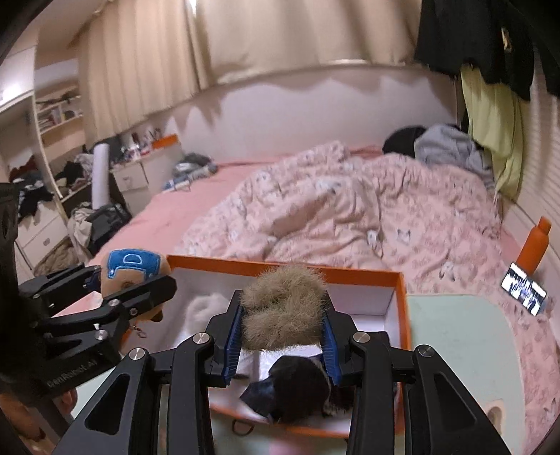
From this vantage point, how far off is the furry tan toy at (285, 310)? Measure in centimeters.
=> 8.8 cm
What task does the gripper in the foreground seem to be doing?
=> It seems to be picking up or putting down a fuzzy tan object at an open box of items.
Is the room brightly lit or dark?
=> The room is brightly lit, with the scene clearly visible.
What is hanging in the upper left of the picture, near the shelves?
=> A beige curtain
